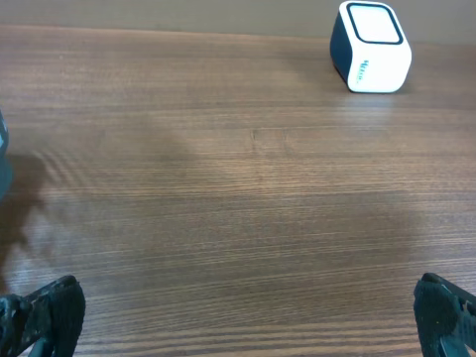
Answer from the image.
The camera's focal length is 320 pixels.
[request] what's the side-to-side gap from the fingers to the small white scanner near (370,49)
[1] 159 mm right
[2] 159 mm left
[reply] 1
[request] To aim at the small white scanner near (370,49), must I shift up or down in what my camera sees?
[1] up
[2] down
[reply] 1
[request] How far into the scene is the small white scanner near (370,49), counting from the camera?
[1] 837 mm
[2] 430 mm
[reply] 2
